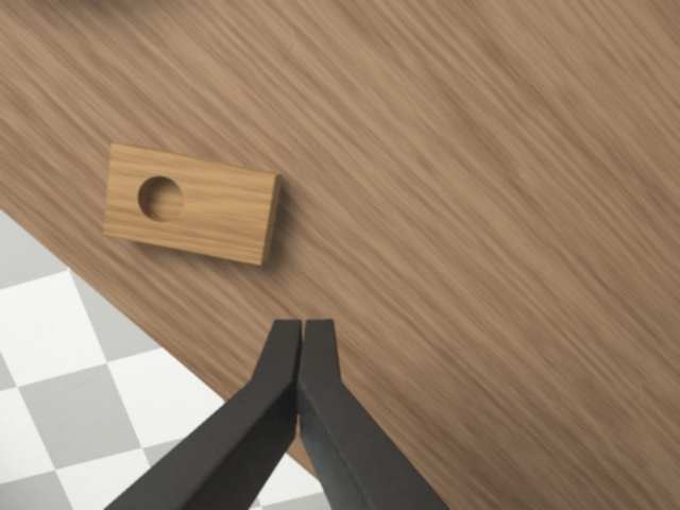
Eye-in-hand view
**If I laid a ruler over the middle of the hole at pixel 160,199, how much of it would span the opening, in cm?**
2.0 cm

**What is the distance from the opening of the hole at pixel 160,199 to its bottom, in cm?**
1.0 cm

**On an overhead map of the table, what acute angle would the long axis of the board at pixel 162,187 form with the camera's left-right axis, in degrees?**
11 deg

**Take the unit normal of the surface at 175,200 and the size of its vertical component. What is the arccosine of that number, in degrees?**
0 deg

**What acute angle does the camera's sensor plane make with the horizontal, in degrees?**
12 deg

